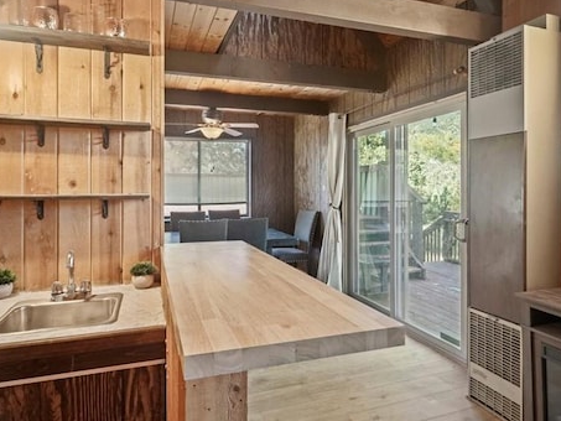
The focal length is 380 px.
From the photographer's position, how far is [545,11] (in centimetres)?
230

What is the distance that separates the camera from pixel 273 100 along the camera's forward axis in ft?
17.0

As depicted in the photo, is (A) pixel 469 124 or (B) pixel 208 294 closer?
(B) pixel 208 294

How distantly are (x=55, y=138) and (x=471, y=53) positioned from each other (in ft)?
8.35

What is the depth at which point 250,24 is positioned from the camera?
3691mm

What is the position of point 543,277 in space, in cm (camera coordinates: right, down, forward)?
(151, 38, 227)

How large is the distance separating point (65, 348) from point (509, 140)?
246cm

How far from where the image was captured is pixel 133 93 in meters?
1.86

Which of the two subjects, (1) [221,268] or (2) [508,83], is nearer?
(1) [221,268]

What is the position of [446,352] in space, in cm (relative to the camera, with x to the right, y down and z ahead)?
(140, 119, 333)

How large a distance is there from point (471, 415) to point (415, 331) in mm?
1303

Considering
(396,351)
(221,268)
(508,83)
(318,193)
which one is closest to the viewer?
(221,268)

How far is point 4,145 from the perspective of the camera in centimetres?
169

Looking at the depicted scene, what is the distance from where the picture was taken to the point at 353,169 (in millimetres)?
4833

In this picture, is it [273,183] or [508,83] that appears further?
[273,183]

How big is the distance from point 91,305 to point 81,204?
48 centimetres

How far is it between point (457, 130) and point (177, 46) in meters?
2.56

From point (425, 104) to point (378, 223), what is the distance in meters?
1.47

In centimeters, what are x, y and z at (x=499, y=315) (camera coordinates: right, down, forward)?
(133, 63, 239)

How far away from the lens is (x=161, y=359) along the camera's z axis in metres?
1.46

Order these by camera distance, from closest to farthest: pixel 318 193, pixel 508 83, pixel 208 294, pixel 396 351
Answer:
pixel 208 294 < pixel 508 83 < pixel 396 351 < pixel 318 193

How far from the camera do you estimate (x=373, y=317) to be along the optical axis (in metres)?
0.99

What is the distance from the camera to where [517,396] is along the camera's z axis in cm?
229
